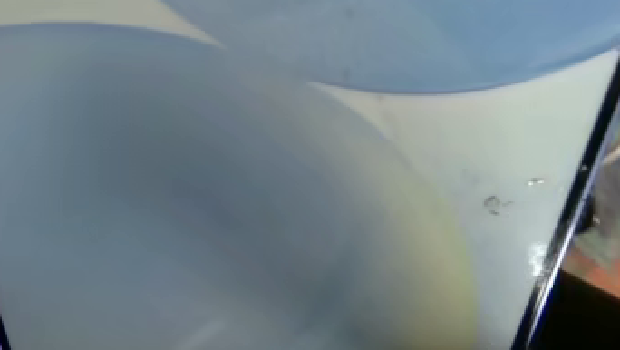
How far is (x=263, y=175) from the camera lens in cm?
6.6

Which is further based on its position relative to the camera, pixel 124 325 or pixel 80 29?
pixel 124 325

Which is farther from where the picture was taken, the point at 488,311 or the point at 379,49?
the point at 488,311

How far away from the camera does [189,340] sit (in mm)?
79

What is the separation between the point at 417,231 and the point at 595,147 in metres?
0.021

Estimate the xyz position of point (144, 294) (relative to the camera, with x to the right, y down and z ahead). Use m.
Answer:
(-0.021, 0.015, 0.074)

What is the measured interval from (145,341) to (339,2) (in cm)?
5.2

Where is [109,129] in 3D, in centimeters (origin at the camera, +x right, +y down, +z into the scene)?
(-2.1, -0.5, 6.1)

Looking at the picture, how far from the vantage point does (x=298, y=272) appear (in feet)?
0.243

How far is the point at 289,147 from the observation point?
0.210 ft

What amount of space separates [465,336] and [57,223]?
5.6 cm

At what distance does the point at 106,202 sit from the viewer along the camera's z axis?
0.216 feet

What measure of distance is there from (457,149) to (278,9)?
2.5 cm

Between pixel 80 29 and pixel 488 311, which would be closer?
pixel 80 29

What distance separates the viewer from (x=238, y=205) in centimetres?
6.8

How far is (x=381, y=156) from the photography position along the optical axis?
0.215 feet

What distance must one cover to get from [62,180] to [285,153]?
0.082ft

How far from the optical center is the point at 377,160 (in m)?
0.066

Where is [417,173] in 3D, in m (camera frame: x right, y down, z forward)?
(0.012, 0.000, 0.067)

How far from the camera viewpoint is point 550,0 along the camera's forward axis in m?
0.057
